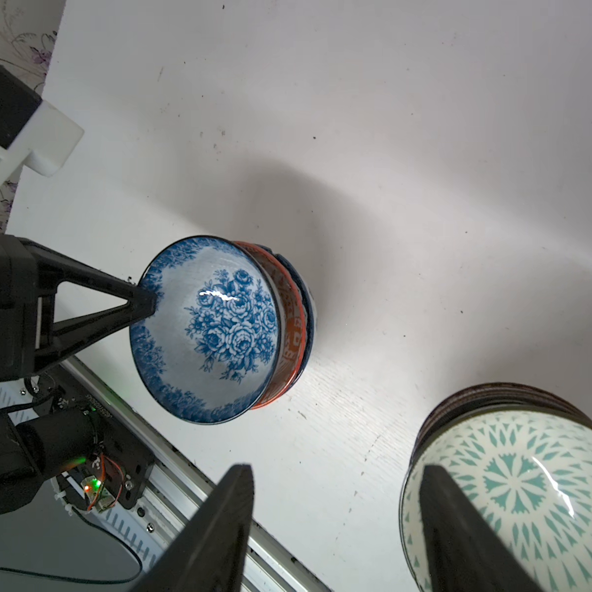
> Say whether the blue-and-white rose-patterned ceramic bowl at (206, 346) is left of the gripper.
Yes.
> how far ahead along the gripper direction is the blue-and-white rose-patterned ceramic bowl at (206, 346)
6.1 inches.
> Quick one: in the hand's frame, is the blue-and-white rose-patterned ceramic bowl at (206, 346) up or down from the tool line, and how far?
Down: 2.5 inches.
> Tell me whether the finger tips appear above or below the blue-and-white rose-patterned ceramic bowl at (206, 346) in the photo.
Below.
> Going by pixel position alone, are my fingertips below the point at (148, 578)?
No.
